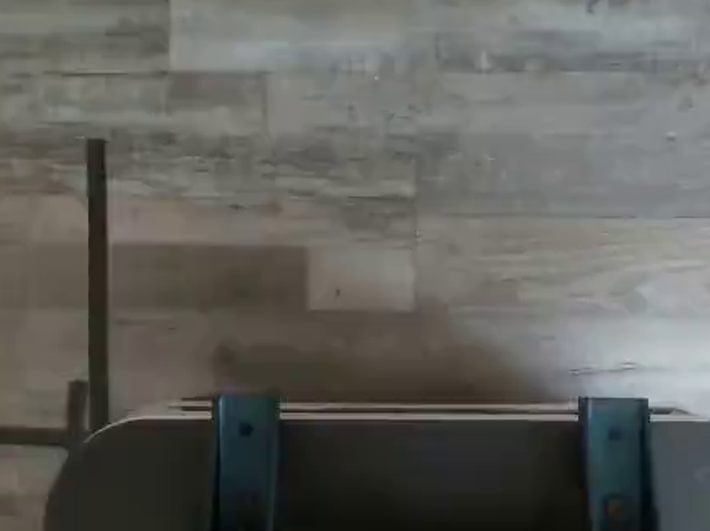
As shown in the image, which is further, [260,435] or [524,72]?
[524,72]

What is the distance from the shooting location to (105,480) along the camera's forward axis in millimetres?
644

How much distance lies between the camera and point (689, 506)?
2.091ft

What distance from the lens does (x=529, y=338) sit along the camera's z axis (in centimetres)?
99.6

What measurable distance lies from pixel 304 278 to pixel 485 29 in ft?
1.005

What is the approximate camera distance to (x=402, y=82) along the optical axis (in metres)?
0.998

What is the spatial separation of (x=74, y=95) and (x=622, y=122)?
545 millimetres

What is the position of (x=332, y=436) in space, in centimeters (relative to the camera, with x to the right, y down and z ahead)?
(-1.4, 11.0, 64.2)

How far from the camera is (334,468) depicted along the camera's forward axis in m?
0.642

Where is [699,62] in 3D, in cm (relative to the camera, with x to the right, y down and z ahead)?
(33.8, -19.9, 99.1)

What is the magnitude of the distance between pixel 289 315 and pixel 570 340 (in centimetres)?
28.1

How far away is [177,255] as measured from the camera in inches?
39.66

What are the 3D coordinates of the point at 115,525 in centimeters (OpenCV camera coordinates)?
(-15.3, 16.6, 64.4)

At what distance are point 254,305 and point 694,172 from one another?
454 mm

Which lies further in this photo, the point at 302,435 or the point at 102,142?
the point at 102,142

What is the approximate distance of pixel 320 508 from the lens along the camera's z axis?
64.1cm

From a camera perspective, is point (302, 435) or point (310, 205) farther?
point (310, 205)

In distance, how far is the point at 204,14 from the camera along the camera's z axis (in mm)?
1003

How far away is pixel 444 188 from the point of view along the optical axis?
0.996m

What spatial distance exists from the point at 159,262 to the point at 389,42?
318 mm

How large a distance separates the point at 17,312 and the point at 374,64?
0.435 metres
